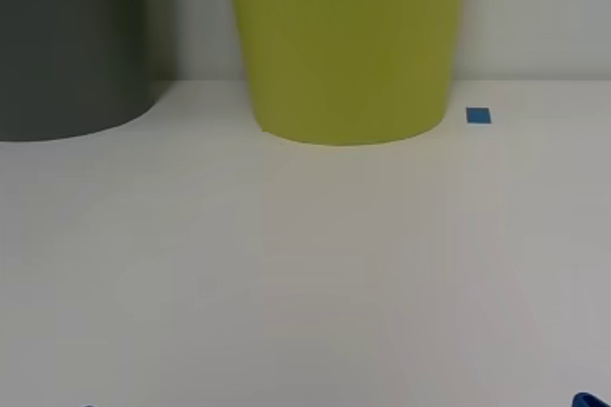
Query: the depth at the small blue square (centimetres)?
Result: 51.8 centimetres
